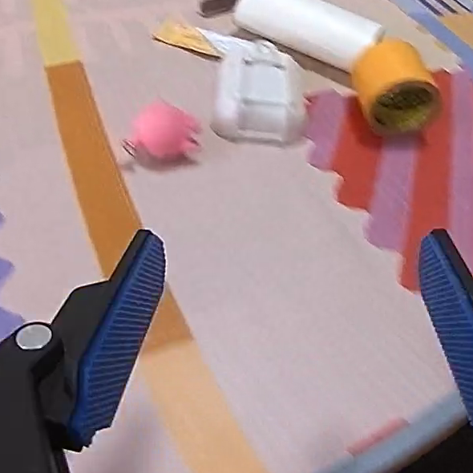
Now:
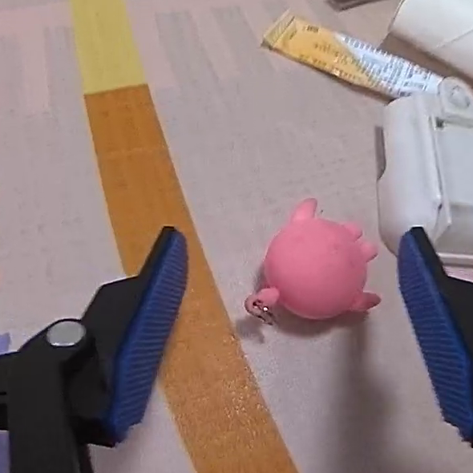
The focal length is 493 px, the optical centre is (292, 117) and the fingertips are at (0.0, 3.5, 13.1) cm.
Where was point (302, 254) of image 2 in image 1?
[152, 120]
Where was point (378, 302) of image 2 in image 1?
[200, 150]
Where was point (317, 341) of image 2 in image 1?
[169, 174]
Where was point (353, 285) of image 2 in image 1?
[180, 136]
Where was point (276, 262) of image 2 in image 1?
[137, 125]
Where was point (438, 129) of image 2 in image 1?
[246, 65]
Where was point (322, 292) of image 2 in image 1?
[162, 138]
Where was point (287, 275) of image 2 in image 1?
[143, 130]
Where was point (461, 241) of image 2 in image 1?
[255, 121]
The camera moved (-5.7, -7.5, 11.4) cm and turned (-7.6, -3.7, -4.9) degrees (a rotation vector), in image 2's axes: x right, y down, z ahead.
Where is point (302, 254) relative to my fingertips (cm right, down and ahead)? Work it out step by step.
In image 1: (152, 120)
Lens distortion: small
With the camera's turn undone = (152, 120) rotated by (7.6, 3.7, 4.9) degrees = (188, 44)
Disparity in y = 44 - 254 = -210 px
Pixels from centre = 44 - 117 = -73 px
Depth = (focal length * move down - pixels from centre * move ahead) / disparity = (493 * (-7.5) - (-73) * 11.4) / (-210) = (-3697.5 - (-832.2)) / (-210) = -2865.3 / (-210) = 13.6 cm
Right of the camera = (x - centre x) * depth / focal length = (302 - 292) * 13.6 / 493 = 0.3 cm
Down from the camera = (y - centre y) * depth / focal length = (254 - 117) * 13.6 / 493 = 3.8 cm
Offset = (right, down, depth) - fingertips = (0.3, 3.8, 13.6) - (0.0, 3.5, 13.1) = (0.3, 0.3, 0.5) cm
Between the fingers? maybe
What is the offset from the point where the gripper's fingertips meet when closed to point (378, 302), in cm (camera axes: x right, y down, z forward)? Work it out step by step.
In image 1: (200, 150)
Lens distortion: noticeable, but triangulation still works here
With the camera's turn undone = (200, 150) rotated by (7.6, 3.7, 4.9) degrees = (233, 78)
Disparity in y = 78 - 302 = -224 px
Pixels from centre = 78 - 117 = -39 px
Depth = (focal length * move down - pixels from centre * move ahead) / disparity = (493 * (-7.5) - (-39) * 11.4) / (-224) = (-3697.5 - (-444.6)) / (-224) = -3252.9 / (-224) = 14.5 cm
Right of the camera ≈ 2.7 cm
Down from the camera ≈ 5.8 cm
Offset = (right, down, depth) - fingertips = (2.7, 5.8, 14.5) - (0.0, 3.5, 13.1) = (2.7, 2.3, 1.4) cm
Between the fingers? no
